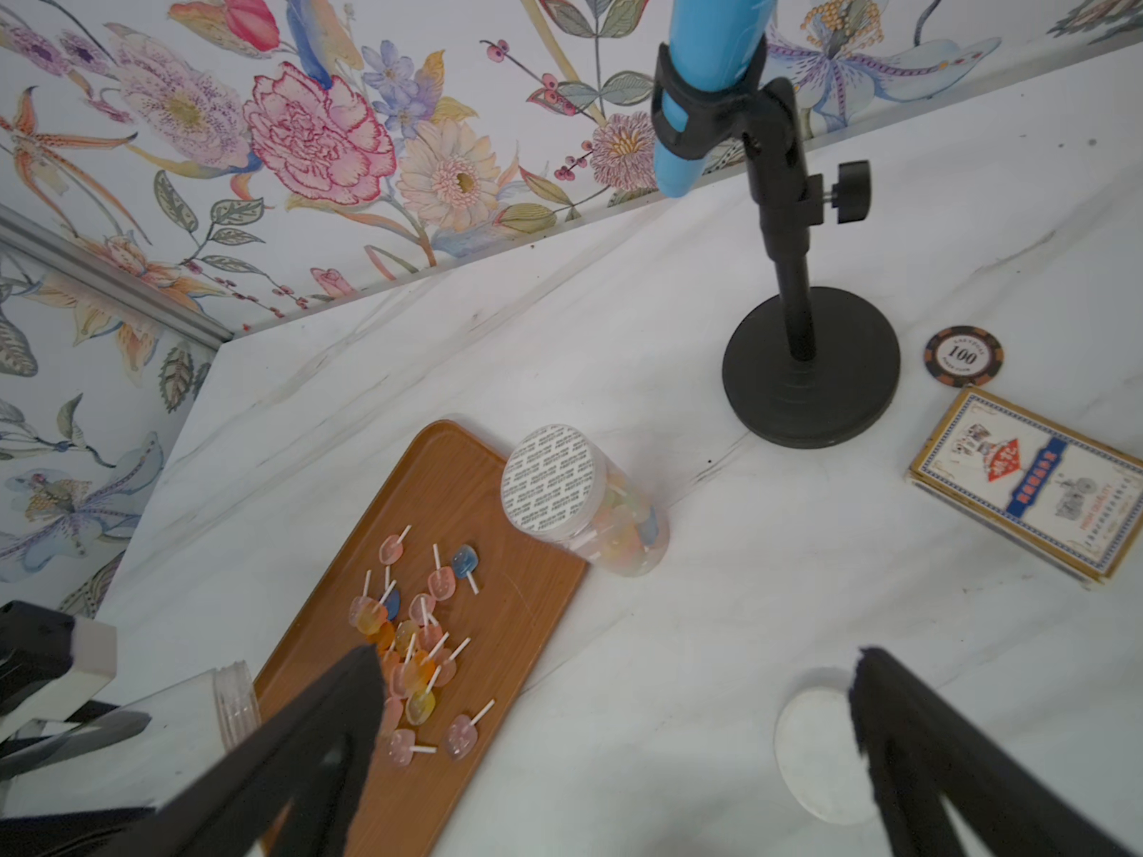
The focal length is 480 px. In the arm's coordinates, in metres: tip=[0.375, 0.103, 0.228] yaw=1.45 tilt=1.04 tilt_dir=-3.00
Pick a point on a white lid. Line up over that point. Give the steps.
White lid: at (816, 750)
Going straight down, the gripper lands at: (774, 701)
Offset right in the image ≈ 0.019 m
Offset up in the image ≈ -0.020 m
Image right, in the arm's axes = (cos(yaw), sin(yaw)) = (cos(1.45), sin(1.45)) = (0.121, 0.993)
Image up, in the arm's axes = (-sin(yaw), cos(yaw)) = (-0.993, 0.121)
Move = offset right × image right + offset up × image up = 0.019 × (0.121, 0.993) + (-0.020) × (-0.993, 0.121) = (0.022, 0.016) m
Goal = tip + move = (0.375, 0.103) + (0.022, 0.016) = (0.397, 0.119) m
Distance to move = √(0.022² + 0.016²) = 0.027 m
Lined up to begin with (within 0.02 m)? 0.027 ≥ 0.02, so no
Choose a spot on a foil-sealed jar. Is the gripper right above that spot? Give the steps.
Foil-sealed jar: at (549, 483)
Going straight down, the gripper lands at: (774, 701)
Offset right in the image ≈ -0.077 m
Offset up in the image ≈ 0.085 m
Image right, in the arm's axes = (cos(yaw), sin(yaw)) = (cos(1.45), sin(1.45)) = (0.121, 0.993)
Image up, in the arm's axes = (-sin(yaw), cos(yaw)) = (-0.993, 0.121)
Move = offset right × image right + offset up × image up = -0.077 × (0.121, 0.993) + 0.085 × (-0.993, 0.121) = (-0.094, -0.066) m
Goal = tip + move = (0.375, 0.103) + (-0.094, -0.066) = (0.281, 0.037) m
Distance to move = √((-0.094)² + (-0.066)²) = 0.115 m
Lined up (within 0.02 m)? 0.115 ≥ 0.02, so no
